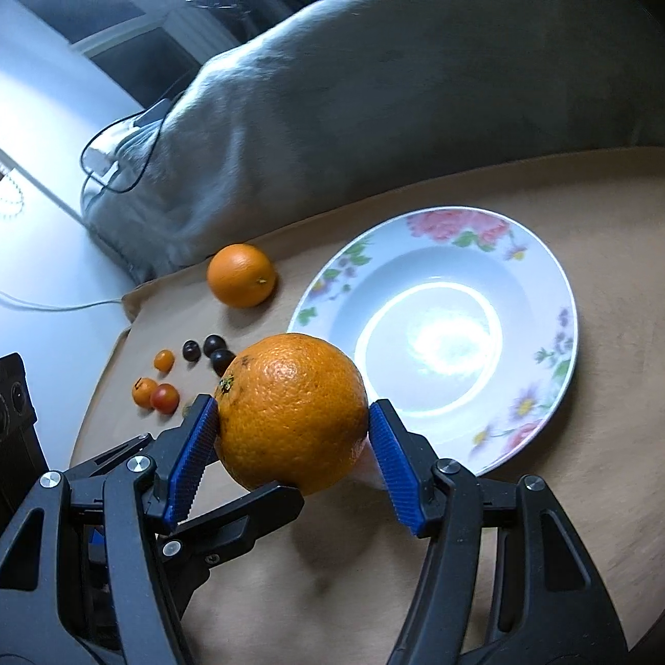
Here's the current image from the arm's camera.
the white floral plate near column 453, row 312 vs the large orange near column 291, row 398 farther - the white floral plate
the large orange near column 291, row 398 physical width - 5.6 cm
